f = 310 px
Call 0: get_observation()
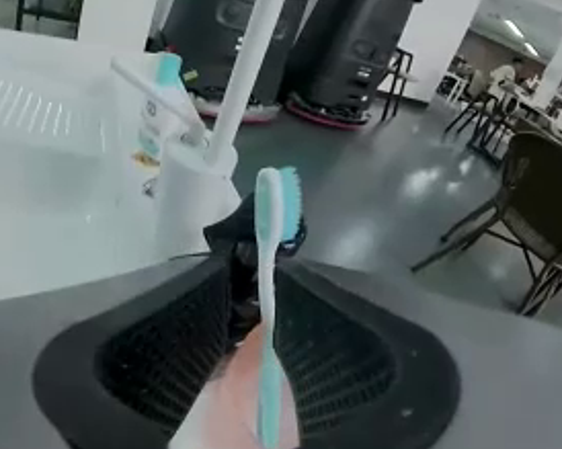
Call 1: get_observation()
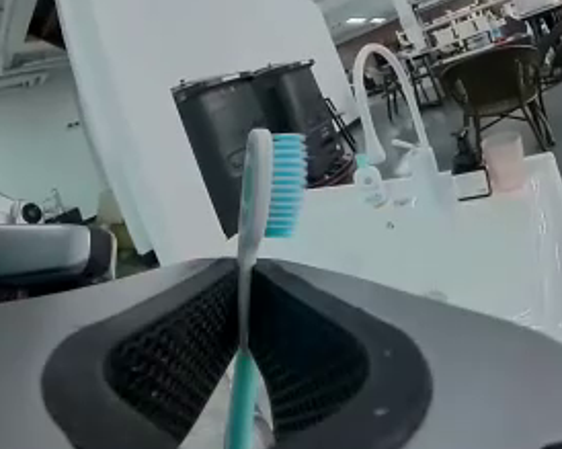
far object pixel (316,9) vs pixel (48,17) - Pixel (316,9)
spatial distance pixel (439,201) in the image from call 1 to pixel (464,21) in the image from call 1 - 5.3 metres
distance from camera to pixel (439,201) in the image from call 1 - 0.6 metres
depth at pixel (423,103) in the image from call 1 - 4.0 metres
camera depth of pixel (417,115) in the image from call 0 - 3.2 metres
